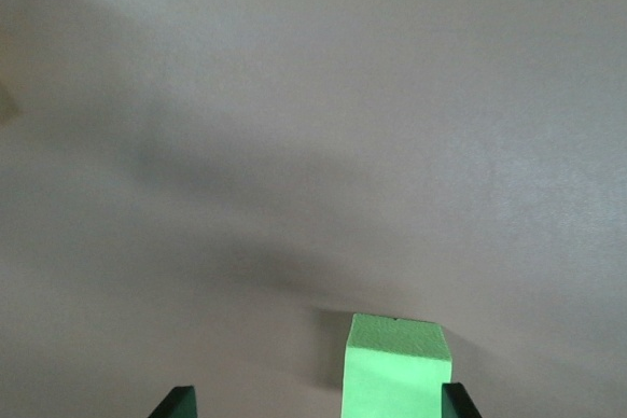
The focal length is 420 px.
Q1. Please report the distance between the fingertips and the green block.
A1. 8.6 centimeters

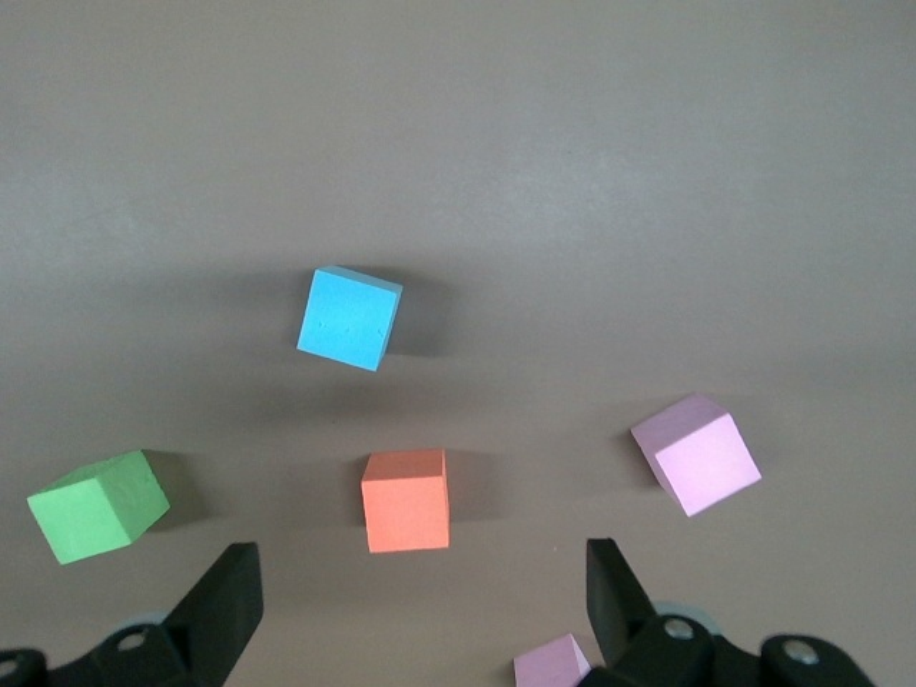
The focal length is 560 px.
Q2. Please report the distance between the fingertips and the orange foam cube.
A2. 26.0 centimeters

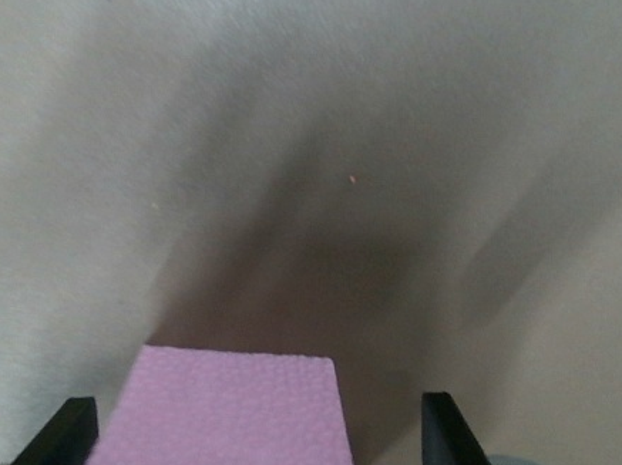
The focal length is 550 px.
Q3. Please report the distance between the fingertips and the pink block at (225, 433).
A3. 3.4 centimeters

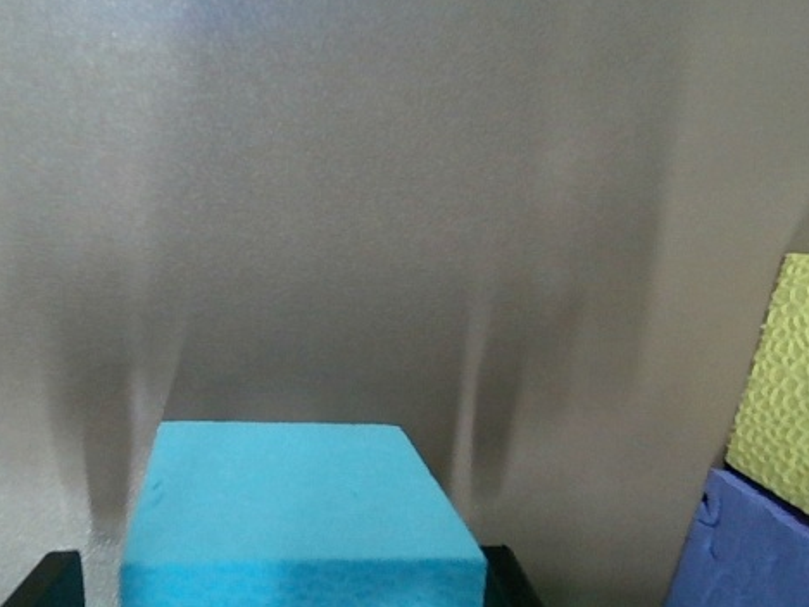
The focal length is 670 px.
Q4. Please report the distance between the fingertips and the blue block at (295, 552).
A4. 6.0 centimeters

